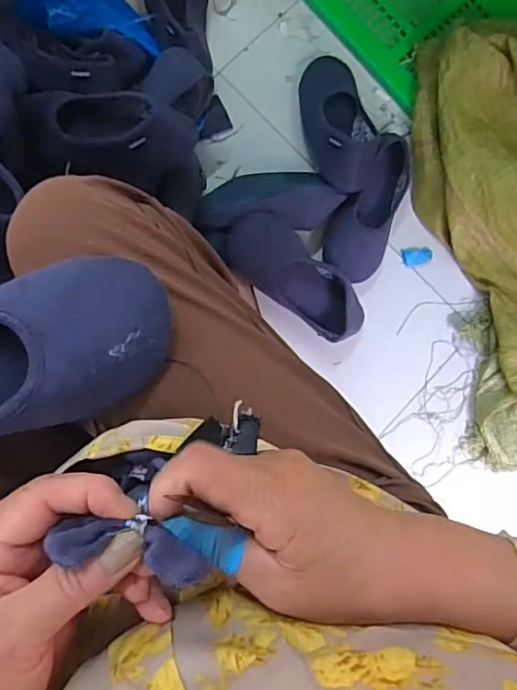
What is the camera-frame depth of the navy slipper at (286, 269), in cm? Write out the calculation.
Edges: (232, 225), (359, 330)
Physical size across the view ≈ 24.3 cm
Size in the image = √((359 - 232)² + (330 - 225)²) = 165 px
Focal length ≈ 530 px
Distance = focal length × physical size / size in the image = 530 × 24.3 / 165 = 78.1 cm
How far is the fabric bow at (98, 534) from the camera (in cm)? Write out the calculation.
Edges: (43, 541), (210, 568)
Physical size across the view ≈ 7.1 cm
Size in the image = √((210 - 43)² + (568 - 541)²) = 169 px
Distance = focal length × physical size / size in the image = 530 × 7.1 / 169 = 22.3 cm
